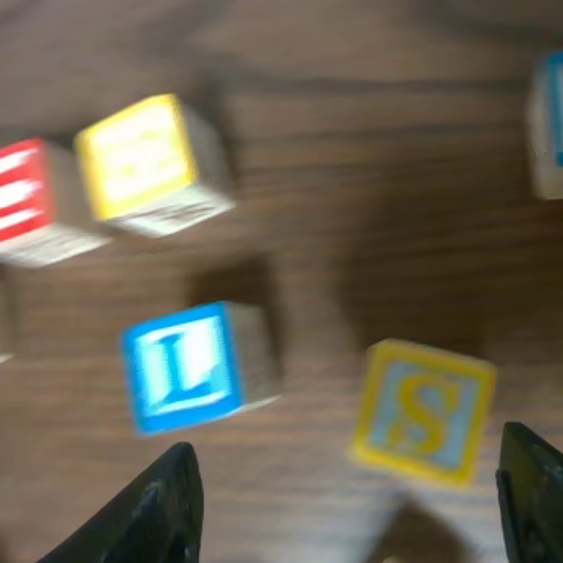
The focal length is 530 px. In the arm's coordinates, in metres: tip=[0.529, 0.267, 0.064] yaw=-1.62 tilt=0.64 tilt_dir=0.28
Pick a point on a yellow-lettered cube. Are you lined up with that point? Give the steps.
Yellow-lettered cube: pixel (431, 385)
Where the gripper would land if lowered vertically: (368, 455)
Gap right in the image ≈ 0.015 m
Gap up in the image ≈ 0.017 m
Image right, in the arm's axes = (cos(yaw), sin(yaw)) = (cos(-1.62), sin(-1.62)) = (-0.049, -0.999)
Image up, in the arm's axes = (-sin(yaw), cos(yaw)) = (0.999, -0.049)
Move = gap right × image right + gap up × image up = 0.015 × (-0.049, -0.999) + 0.017 × (0.999, -0.049) = (0.016, -0.016) m
Goal = tip + move = (0.529, 0.267) + (0.016, -0.016) = (0.545, 0.251) m
Distance to move = √(0.016² + (-0.016)²) = 0.023 m
Lined up (within 0.02 m)? 0.023 ≥ 0.02, so no
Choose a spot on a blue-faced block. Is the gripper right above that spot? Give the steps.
Blue-faced block: pixel (198, 353)
Where the gripper would land if lowered vertically: (368, 455)
Gap right in the image ≈ -0.046 m
Gap up in the image ≈ 0.025 m
Image right, in the arm's axes = (cos(yaw), sin(yaw)) = (cos(-1.62), sin(-1.62)) = (-0.049, -0.999)
Image up, in the arm's axes = (-sin(yaw), cos(yaw)) = (0.999, -0.049)
Move = gap right × image right + gap up × image up = -0.046 × (-0.049, -0.999) + 0.025 × (0.999, -0.049) = (0.027, 0.045) m
Goal = tip + move = (0.529, 0.267) + (0.027, 0.045) = (0.556, 0.312) m
Distance to move = √(0.027² + 0.045²) = 0.052 m
Lined up (within 0.02 m)? 0.052 ≥ 0.02, so no
